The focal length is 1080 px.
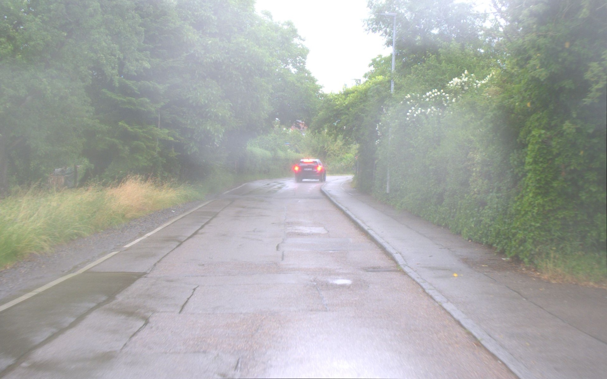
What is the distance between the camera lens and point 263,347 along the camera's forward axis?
29.8ft

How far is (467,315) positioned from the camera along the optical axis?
10.9 metres

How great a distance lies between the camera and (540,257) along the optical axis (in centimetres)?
1520

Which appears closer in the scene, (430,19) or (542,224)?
(542,224)

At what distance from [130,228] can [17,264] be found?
26.0ft

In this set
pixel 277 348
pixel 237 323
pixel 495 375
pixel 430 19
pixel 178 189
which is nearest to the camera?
pixel 495 375

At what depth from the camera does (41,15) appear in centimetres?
3189

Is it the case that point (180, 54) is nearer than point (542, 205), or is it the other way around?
point (542, 205)

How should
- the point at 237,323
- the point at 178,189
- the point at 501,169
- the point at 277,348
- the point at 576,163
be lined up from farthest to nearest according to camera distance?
the point at 178,189, the point at 501,169, the point at 576,163, the point at 237,323, the point at 277,348

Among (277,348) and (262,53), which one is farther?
(262,53)

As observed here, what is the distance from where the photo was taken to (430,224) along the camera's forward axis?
24.4m

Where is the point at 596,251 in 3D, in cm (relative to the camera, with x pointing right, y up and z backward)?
(405, -90, -1487)

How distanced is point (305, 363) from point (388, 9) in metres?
28.2

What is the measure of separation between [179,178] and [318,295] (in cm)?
2818

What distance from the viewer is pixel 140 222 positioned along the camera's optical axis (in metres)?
26.5

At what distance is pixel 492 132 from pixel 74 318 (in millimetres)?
10246

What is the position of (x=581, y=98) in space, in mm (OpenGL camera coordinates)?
(3707, 1151, -14342)

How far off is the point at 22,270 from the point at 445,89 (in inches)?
495

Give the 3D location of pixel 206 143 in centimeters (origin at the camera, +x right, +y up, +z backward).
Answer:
(-358, 157, -4084)

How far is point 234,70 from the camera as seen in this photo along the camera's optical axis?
136ft

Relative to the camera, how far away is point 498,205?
1796cm

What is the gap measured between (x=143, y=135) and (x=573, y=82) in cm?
2617

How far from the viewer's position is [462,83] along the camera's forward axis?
86.9 ft
